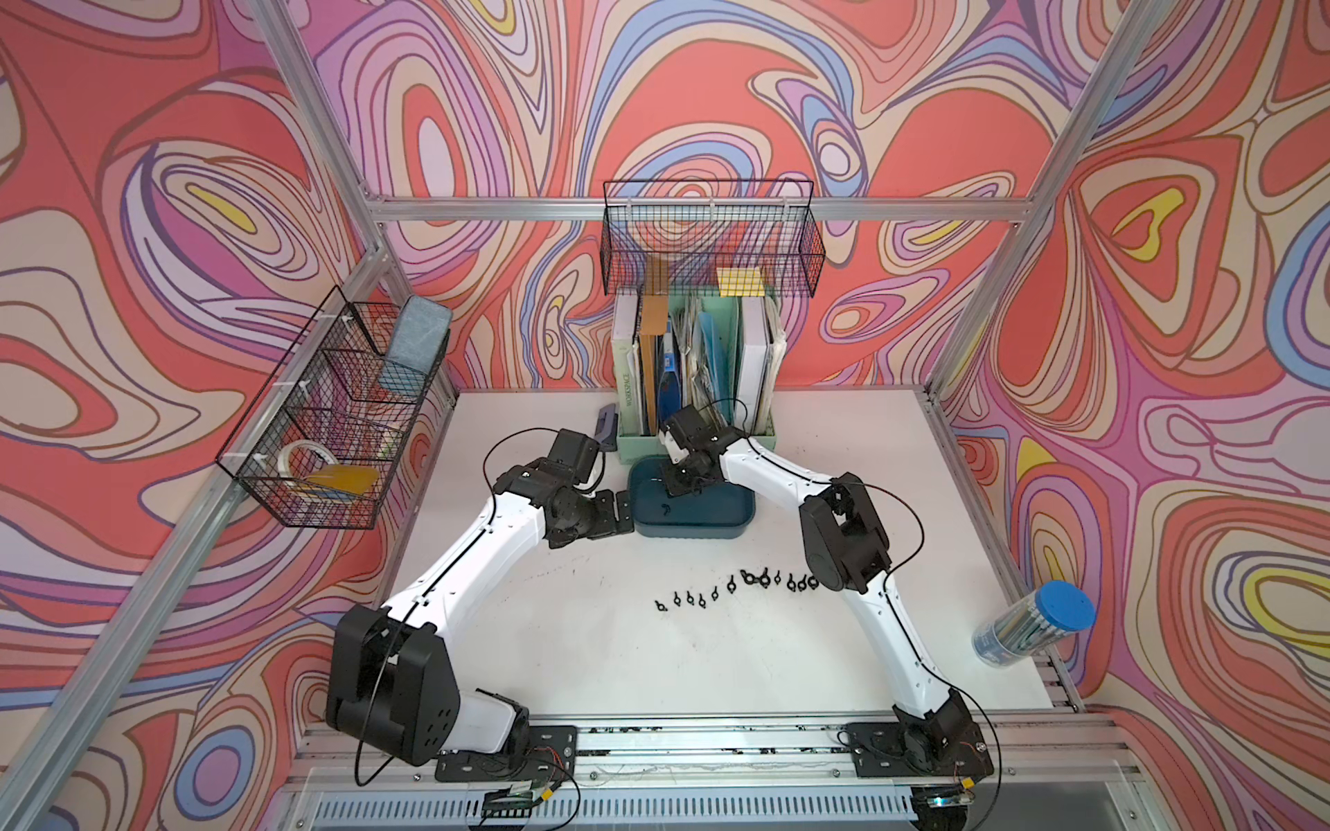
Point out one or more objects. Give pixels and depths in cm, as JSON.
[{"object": "teal plastic storage tray", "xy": [713, 508], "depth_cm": 101.3}, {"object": "blue folder", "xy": [670, 390], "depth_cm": 97.8}, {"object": "grey stapler", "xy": [607, 435], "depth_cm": 107.8}, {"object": "mint green file organizer", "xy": [672, 352], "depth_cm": 98.2}, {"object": "blue lid clear jar", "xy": [1041, 618], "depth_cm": 69.8}, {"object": "white binder", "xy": [751, 368], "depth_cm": 97.1}]
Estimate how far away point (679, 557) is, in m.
0.955
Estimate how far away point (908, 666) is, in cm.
64.8
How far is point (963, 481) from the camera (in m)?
1.098
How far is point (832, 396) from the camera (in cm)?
123.8
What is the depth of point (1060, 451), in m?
0.865
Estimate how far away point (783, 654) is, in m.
0.858
